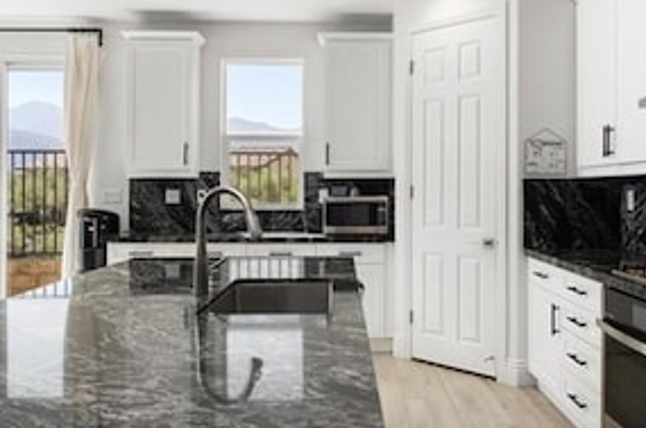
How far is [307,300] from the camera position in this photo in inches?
95.8

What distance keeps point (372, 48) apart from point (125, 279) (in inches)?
137

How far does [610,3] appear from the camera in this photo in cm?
359

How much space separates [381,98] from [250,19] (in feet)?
4.29

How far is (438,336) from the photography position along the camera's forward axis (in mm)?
4898

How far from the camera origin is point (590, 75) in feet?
12.8

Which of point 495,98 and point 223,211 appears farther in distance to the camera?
point 223,211

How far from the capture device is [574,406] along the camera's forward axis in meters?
3.38

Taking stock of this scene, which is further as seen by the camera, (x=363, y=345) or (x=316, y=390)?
(x=363, y=345)

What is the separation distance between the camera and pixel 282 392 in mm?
1062

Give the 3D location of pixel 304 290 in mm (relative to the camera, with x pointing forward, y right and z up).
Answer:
(2448, -59, -263)

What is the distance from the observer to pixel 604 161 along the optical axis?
12.2 ft

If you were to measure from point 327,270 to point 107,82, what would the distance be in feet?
13.0

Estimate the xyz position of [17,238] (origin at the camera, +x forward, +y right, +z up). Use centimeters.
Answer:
(607, -257, -20)

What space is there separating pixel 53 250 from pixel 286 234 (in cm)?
203

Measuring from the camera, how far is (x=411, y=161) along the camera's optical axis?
511 centimetres

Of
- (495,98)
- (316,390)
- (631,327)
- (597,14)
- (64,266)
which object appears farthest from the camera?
(64,266)

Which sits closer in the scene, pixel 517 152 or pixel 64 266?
pixel 517 152

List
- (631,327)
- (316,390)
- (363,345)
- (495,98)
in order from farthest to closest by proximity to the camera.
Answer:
(495,98), (631,327), (363,345), (316,390)

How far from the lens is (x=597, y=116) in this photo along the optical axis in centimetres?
380

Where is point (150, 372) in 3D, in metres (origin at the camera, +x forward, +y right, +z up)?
(1.21, -0.29, -0.26)

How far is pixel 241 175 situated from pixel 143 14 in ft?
5.01

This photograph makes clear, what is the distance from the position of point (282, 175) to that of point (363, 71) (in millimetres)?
1149
